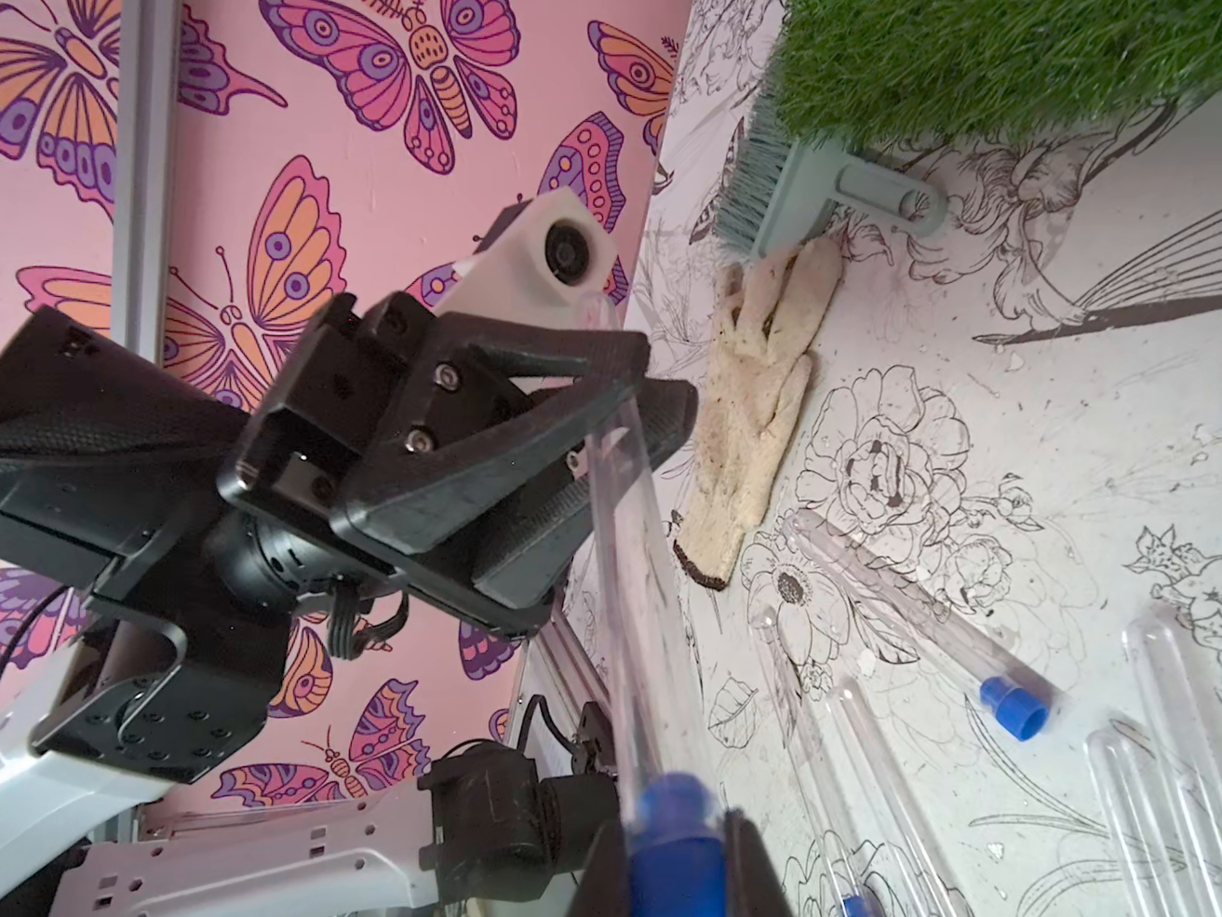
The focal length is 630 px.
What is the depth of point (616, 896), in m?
0.077
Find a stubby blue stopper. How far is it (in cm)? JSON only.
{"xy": [672, 863], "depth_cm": 8.3}
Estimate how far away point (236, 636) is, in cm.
23.3
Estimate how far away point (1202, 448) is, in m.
0.198
